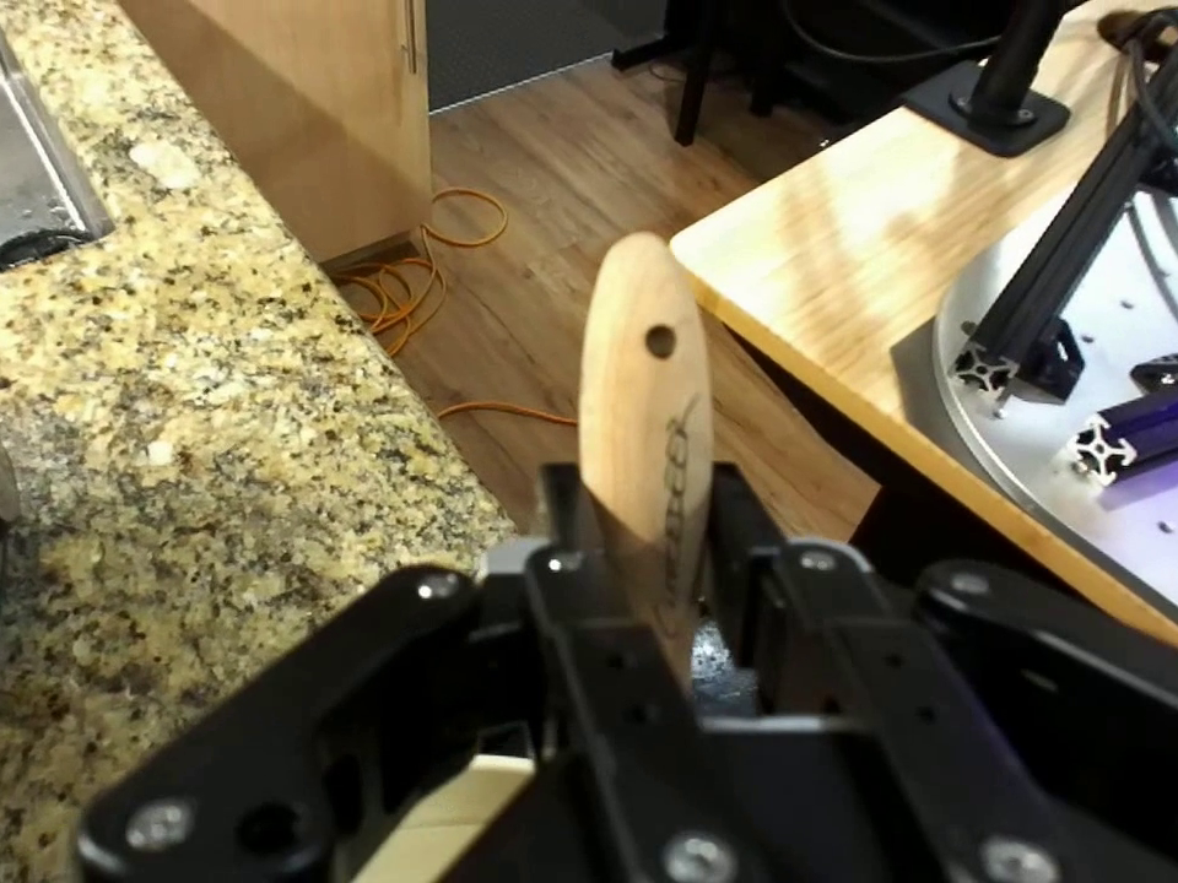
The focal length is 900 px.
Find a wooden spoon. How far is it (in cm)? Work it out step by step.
Position in the image: (632, 393)
Edge pixels: (578, 435), (713, 435)
Size in the image = 713 − 578 = 135 px
Physical size ≈ 2.2 cm
Depth = focal length × physical size ÷ size in the image = 900 × 2.2 ÷ 135 = 14.7 cm
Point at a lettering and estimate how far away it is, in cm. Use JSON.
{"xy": [679, 483], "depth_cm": 15.0}
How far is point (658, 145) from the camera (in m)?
2.09
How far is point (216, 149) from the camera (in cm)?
62.0
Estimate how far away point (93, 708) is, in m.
0.37
